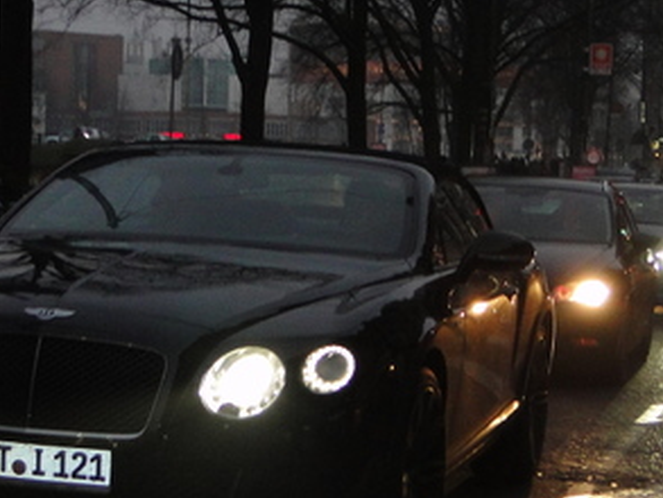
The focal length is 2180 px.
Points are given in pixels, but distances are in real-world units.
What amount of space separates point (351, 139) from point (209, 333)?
132ft

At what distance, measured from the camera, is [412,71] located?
57046mm

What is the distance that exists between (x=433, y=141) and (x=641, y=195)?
3085cm

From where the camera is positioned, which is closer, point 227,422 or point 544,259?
point 227,422

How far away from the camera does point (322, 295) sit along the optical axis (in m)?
6.44

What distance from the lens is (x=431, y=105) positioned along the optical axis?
5445 cm

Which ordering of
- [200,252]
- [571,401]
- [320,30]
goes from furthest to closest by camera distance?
[320,30] > [571,401] > [200,252]

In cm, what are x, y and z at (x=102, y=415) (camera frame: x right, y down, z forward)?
(-62, 45, 585)

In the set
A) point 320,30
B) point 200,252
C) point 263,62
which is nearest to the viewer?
point 200,252

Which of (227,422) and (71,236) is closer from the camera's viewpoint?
(227,422)

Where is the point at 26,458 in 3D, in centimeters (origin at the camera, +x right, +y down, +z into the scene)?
(-83, 57, 588)

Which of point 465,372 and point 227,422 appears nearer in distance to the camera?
point 227,422

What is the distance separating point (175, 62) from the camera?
114ft

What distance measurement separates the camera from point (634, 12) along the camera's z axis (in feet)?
204

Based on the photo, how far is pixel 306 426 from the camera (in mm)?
5896

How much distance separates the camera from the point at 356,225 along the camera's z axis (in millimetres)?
7554

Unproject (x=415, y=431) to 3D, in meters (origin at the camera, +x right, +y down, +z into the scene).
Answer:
(0.25, 0.54, 6.43)

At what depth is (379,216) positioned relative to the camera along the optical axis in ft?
25.1

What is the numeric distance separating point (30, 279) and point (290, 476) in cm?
111

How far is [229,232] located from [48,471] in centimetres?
172

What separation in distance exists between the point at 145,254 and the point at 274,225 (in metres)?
0.65

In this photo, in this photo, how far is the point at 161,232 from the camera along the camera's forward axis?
7396 millimetres

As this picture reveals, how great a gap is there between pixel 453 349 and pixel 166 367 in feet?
5.13
